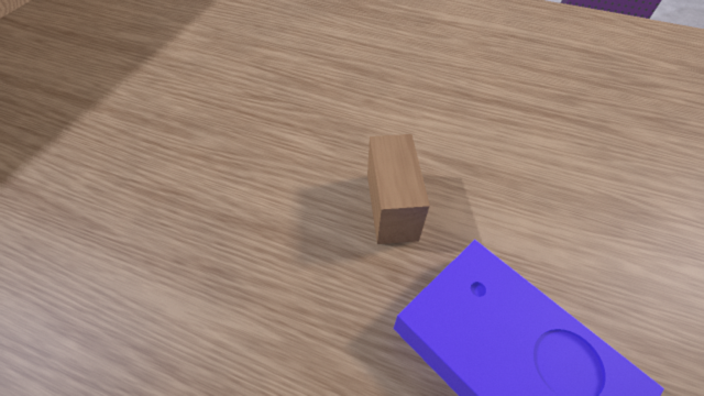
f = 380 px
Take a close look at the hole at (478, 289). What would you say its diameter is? approximately 1.2 cm
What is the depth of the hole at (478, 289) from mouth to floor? approximately 0.4 cm
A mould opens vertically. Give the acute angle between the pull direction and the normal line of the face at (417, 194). approximately 0 deg
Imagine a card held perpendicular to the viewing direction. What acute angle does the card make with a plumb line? approximately 54 deg
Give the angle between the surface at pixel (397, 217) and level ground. approximately 90 deg
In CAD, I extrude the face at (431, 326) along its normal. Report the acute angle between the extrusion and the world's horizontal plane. approximately 90 deg
